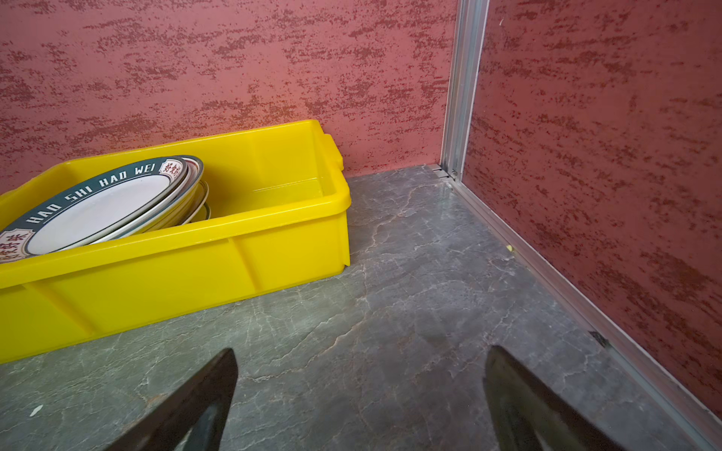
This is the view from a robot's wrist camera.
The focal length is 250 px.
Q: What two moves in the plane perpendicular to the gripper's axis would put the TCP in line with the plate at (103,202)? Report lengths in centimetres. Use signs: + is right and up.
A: -29.9, -2.7
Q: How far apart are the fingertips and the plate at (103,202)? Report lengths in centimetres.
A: 36.6
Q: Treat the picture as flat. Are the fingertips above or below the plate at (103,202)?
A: below
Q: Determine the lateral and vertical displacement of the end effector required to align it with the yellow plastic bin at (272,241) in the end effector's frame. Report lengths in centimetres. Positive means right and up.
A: -7.5, -2.6
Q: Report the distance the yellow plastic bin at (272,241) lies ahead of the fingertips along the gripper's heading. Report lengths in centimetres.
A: 12.7
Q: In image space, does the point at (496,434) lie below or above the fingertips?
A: below
